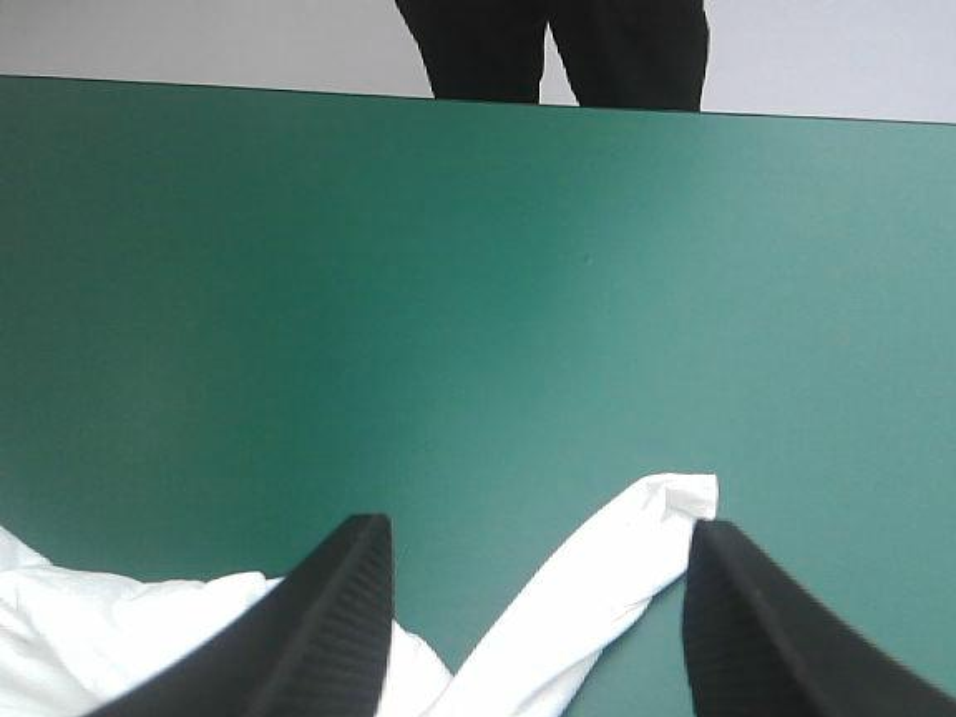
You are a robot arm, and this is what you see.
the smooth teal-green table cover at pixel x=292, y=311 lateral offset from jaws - left: 15 centimeters
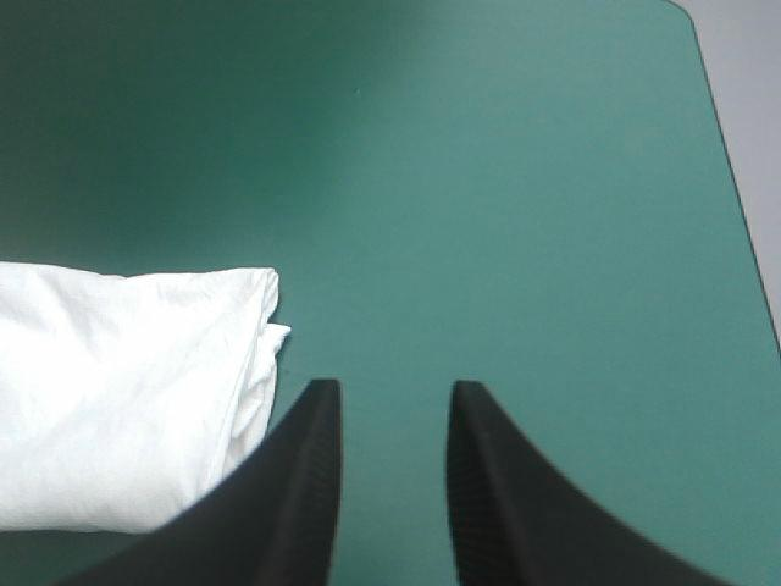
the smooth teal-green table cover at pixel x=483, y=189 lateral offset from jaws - right: 7 centimeters
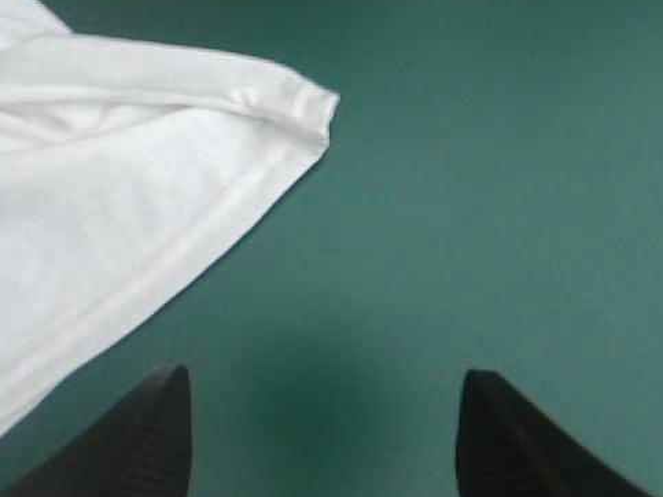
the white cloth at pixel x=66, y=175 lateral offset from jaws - left: 11 centimeters
